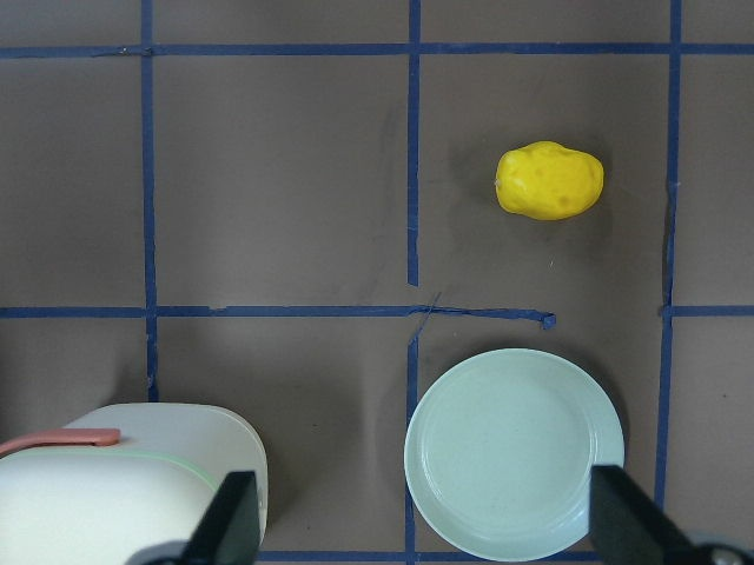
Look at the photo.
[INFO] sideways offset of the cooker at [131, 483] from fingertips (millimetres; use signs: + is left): 172
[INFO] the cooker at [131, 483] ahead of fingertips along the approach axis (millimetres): 183
